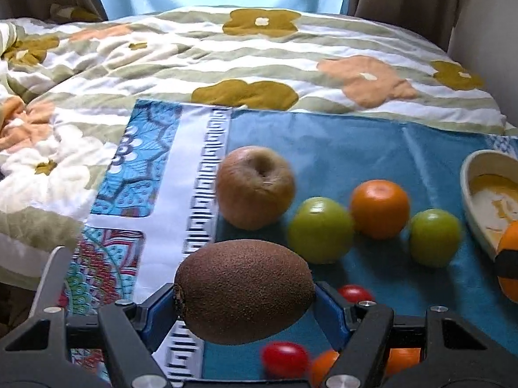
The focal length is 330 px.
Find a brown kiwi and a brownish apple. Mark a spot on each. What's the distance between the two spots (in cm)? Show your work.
Brown kiwi: at (245, 291), depth ~ 12.5 cm
Brownish apple: at (253, 188), depth ~ 26.0 cm
Difference in the image plane ~ 5.1 cm
Depth difference = 26.0 - 12.5 = 13.5 cm
Straight-line distance = sqrt(difference in the image plane**2 + depth difference**2) = sqrt(5.1**2 + 13.5**2) = 14.4 cm
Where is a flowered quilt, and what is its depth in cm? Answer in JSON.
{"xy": [163, 56], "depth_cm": 90.7}
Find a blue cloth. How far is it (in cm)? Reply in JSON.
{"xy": [340, 142], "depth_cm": 38.5}
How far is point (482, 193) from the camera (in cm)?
33.2
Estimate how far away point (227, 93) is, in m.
0.774
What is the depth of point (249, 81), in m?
0.802
